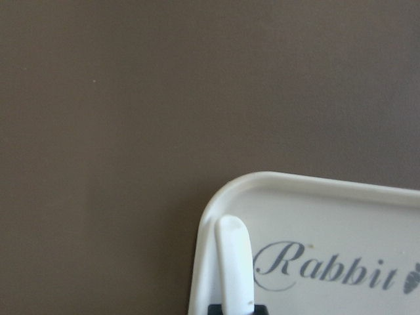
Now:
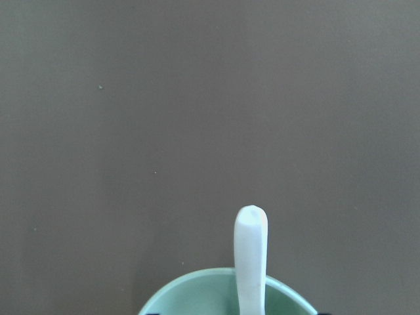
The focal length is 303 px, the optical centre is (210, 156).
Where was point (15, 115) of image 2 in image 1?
out of view
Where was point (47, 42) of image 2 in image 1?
out of view
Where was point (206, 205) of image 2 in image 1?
out of view
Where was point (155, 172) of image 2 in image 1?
out of view
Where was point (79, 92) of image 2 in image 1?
out of view
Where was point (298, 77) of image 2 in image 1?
out of view
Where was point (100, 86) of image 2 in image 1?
out of view
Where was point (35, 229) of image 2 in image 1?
out of view
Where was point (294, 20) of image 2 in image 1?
out of view
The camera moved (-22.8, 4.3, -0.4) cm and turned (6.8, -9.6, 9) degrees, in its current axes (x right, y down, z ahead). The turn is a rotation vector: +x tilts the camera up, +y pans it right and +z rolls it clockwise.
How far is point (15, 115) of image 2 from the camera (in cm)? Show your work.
Match in image 1: out of view, so can't triangulate
Estimated depth ≈ 30.0 cm
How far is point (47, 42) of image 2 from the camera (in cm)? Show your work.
Match in image 1: out of view, so can't triangulate
Estimated depth ≈ 29.8 cm
